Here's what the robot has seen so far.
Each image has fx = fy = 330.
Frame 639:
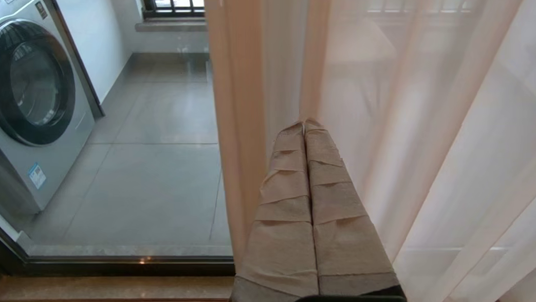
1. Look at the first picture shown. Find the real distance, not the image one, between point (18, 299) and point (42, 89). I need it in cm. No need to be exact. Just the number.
77
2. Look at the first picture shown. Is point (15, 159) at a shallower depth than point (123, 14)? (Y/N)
Y
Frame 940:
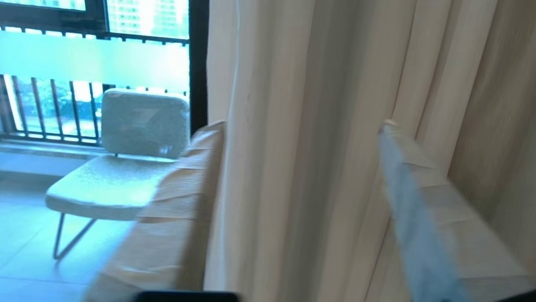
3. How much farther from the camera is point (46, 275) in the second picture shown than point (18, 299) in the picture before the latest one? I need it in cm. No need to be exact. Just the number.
46
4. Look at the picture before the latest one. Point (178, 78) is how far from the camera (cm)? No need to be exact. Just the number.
204
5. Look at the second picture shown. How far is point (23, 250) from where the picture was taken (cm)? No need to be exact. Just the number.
174
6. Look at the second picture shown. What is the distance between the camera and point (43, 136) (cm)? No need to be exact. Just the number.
217
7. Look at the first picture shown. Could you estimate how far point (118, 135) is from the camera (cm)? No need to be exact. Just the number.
174
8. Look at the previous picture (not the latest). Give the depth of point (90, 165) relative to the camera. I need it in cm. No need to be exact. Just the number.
161
